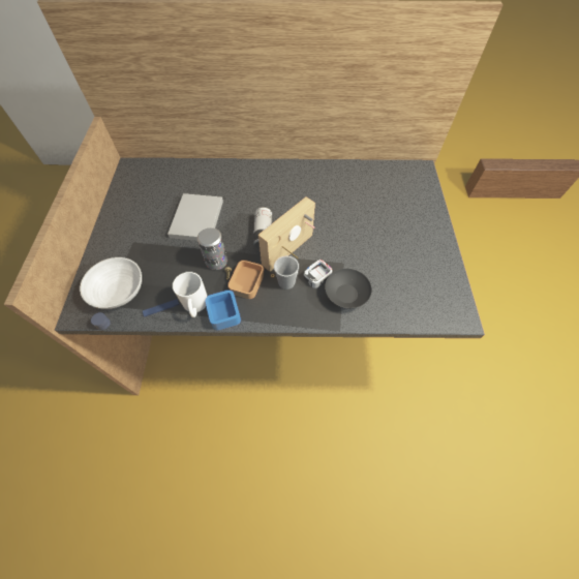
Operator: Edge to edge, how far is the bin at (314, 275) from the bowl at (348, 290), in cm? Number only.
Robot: 1.0
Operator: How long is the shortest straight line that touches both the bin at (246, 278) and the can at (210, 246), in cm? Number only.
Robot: 4.3
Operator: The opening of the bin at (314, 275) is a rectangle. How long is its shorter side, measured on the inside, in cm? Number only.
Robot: 4.8
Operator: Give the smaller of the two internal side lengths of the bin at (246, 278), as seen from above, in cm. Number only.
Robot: 6.9
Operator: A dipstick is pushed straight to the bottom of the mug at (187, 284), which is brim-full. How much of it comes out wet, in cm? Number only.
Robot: 8.8
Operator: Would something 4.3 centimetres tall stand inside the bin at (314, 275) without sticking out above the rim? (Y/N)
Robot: N.
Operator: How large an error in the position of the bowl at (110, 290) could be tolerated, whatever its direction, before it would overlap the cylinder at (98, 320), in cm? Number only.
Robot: 1.2
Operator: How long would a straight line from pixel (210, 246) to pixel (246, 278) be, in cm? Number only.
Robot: 14.7
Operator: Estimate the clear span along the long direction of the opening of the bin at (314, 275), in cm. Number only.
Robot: 6.5
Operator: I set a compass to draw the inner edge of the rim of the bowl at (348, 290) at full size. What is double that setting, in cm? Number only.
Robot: 12.7
